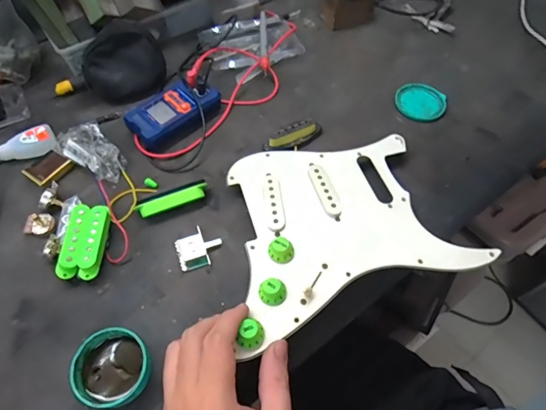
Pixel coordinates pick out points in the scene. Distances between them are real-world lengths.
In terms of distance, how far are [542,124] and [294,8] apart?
0.404 metres

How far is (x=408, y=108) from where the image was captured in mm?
518

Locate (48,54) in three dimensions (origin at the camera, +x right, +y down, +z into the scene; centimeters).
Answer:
(-32.0, -21.5, 53.9)

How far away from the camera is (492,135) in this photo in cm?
50.3

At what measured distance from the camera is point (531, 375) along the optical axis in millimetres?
1063

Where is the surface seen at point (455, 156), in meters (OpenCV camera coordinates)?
(0.225, -0.060, 0.482)

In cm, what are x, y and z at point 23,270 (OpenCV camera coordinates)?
(-25.2, 6.6, 38.1)

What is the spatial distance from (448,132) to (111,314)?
45.2cm

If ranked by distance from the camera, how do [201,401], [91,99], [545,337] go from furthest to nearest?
[545,337]
[91,99]
[201,401]

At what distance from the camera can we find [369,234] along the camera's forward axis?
38.7 cm

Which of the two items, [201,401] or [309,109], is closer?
[201,401]

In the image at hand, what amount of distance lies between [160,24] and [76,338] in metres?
0.433

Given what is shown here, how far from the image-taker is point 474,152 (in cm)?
48.9

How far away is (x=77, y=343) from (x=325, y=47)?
49.1 centimetres

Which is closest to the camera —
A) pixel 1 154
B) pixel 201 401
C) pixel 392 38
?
pixel 201 401

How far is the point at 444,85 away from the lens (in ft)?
1.747

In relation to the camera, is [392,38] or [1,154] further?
[392,38]

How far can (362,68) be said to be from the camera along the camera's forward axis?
0.557 m

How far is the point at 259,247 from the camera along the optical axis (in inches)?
14.81

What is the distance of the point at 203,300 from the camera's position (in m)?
0.376

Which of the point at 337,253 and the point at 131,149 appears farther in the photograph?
the point at 131,149

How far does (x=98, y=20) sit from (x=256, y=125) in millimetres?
239

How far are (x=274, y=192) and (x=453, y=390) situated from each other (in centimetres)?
35.5
